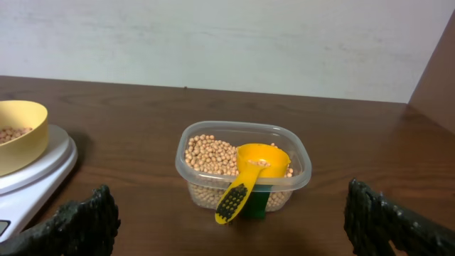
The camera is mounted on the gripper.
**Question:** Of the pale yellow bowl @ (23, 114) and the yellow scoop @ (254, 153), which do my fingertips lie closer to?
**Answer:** yellow scoop

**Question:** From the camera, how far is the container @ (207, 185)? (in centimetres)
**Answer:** 24

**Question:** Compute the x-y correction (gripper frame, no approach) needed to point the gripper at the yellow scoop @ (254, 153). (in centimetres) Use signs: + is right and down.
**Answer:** [4, 9]

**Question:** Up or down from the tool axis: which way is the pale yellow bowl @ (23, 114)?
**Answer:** down

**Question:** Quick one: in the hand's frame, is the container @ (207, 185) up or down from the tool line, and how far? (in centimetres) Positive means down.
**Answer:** 8

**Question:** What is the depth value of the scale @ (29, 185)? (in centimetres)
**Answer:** 27

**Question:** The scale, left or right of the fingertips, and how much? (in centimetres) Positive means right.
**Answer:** -23

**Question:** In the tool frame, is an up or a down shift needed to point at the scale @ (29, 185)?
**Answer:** down

